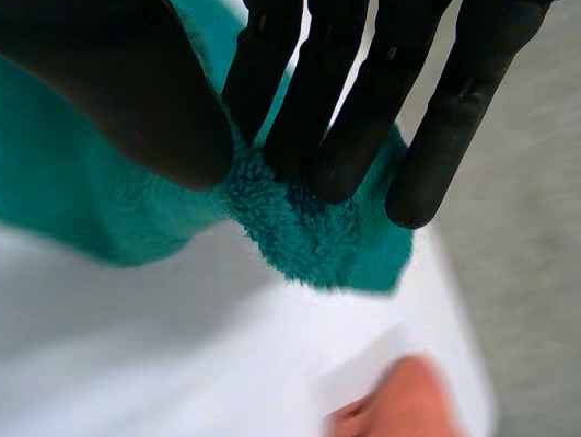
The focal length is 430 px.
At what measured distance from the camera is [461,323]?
710mm

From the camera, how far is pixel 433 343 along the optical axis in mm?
617

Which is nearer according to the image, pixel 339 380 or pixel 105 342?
pixel 105 342

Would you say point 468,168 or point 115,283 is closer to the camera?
point 115,283

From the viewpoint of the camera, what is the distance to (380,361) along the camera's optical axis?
1.647 feet

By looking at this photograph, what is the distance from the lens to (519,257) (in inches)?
25.63

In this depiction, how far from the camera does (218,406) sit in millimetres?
327

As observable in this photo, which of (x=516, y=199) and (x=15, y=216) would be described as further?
(x=516, y=199)

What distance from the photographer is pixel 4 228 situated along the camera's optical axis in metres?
0.255

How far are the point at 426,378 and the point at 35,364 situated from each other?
386mm

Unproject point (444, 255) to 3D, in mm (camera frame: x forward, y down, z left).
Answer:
(722, 62, -256)

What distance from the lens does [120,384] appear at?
27.9 cm

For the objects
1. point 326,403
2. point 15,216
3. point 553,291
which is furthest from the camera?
point 553,291

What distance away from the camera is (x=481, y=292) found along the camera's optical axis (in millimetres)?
692

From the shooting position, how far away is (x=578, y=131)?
58.4 cm

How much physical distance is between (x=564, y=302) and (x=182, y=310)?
0.560 metres

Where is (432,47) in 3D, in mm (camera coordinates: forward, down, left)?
(685, -272, -226)

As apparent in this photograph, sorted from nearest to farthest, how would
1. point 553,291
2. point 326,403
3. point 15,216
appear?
point 15,216
point 326,403
point 553,291

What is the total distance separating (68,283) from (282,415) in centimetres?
21.1

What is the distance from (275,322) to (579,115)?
49.9cm

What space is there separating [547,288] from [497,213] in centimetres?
12.9

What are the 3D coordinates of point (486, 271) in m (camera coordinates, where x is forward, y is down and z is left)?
(0.684, 0.083, -0.308)

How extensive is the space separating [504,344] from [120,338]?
0.610 metres
